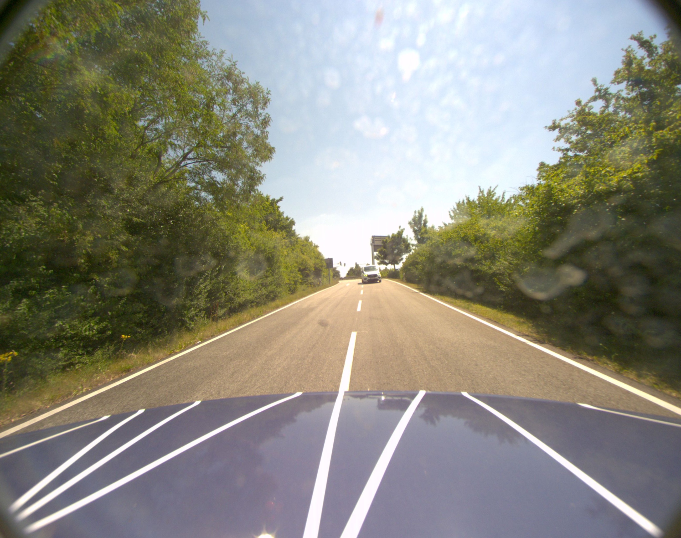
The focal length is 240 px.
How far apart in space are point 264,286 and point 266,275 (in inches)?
29.5

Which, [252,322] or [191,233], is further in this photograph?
[252,322]

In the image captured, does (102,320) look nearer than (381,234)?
Yes

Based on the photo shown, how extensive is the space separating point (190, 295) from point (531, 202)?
10415 millimetres

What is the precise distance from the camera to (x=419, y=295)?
13044mm

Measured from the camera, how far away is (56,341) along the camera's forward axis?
13.8ft

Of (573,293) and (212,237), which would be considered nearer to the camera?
(573,293)

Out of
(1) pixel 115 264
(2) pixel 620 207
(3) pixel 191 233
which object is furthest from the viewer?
(3) pixel 191 233

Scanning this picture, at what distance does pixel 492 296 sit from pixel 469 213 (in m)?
8.14

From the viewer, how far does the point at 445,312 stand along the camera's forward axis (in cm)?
840

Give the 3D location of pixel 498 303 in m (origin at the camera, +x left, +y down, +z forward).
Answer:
(-5.75, 1.17, 8.77)

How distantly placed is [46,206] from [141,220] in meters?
2.03

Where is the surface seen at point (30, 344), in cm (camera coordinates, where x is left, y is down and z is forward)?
(480, 112, 369)

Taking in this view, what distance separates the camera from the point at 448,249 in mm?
14106

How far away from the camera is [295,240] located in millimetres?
23708

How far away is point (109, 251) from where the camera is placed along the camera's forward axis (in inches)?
220

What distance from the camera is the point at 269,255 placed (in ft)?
43.7

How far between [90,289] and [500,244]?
1367 centimetres

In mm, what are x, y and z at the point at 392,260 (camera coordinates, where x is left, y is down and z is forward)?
(-8036, -1757, 38152)

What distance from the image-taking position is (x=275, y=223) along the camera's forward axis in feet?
80.6

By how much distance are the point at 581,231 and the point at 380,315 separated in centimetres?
557

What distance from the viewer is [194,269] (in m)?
7.53

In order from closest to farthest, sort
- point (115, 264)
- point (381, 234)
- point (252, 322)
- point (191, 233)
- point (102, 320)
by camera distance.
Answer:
1. point (102, 320)
2. point (115, 264)
3. point (191, 233)
4. point (252, 322)
5. point (381, 234)
